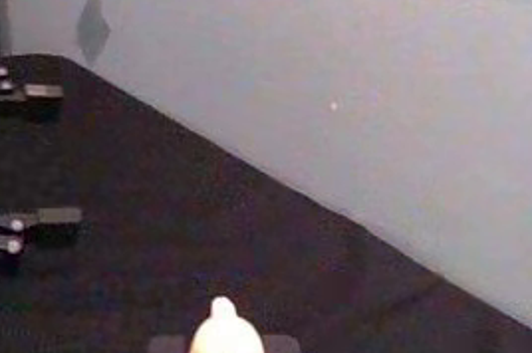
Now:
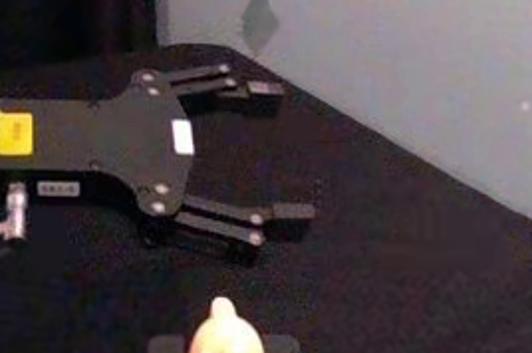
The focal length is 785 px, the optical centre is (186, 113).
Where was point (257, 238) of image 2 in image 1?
[15, 245]
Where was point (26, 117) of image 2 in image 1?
out of view
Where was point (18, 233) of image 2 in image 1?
out of view
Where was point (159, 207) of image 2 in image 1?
out of view
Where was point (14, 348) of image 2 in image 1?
out of view
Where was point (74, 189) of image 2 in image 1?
out of view
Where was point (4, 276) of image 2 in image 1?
out of view
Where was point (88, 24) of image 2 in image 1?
out of view
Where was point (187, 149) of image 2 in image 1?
out of view
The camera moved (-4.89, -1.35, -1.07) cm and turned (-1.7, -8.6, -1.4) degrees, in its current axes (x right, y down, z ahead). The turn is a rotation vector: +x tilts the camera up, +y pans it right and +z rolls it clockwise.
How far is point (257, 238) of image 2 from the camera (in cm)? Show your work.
Match in image 1: (15, 245)
Lens distortion: small
Corrected for the turn = (15, 245) rotated by (1.7, 8.6, 1.4) degrees = (133, 216)
Disparity in x = 133 − 257 = -124 px
Pixels from centre = 133 − 186 = -53 px
Depth = (focal length × move right − pixels from centre × move ahead) ÷ disparity = (785 × (-4.89) − (-53) × (-1.07)) ÷ (-124) = (-3838.65 − 56.71) ÷ (-124) = -3895.36 ÷ (-124) = 31.4 cm
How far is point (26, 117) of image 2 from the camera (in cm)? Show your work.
Match in image 1: out of view, so can't triangulate
Depth by eye ≈ 35.3 cm
